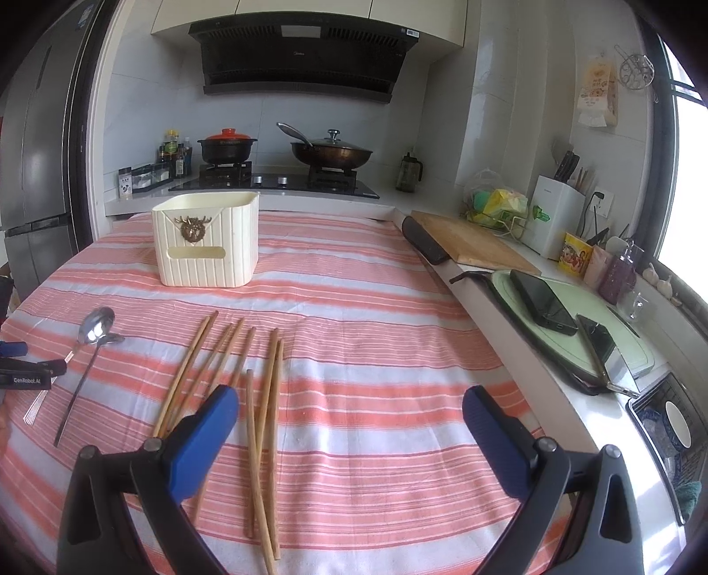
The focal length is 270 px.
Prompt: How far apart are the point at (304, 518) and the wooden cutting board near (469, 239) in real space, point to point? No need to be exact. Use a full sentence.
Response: The point at (304, 518) and the wooden cutting board near (469, 239) are 23 inches apart.

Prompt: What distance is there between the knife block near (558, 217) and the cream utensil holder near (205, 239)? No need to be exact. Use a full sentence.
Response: The estimated distance from the cream utensil holder near (205, 239) to the knife block near (558, 217) is 35 inches.

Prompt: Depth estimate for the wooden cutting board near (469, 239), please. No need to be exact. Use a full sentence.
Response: The wooden cutting board near (469, 239) lies at roughly 21 inches from the camera.

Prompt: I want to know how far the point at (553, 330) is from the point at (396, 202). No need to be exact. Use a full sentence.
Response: The distance from the point at (553, 330) to the point at (396, 202) is 28 inches.

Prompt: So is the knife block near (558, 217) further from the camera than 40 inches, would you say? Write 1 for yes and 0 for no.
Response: 0

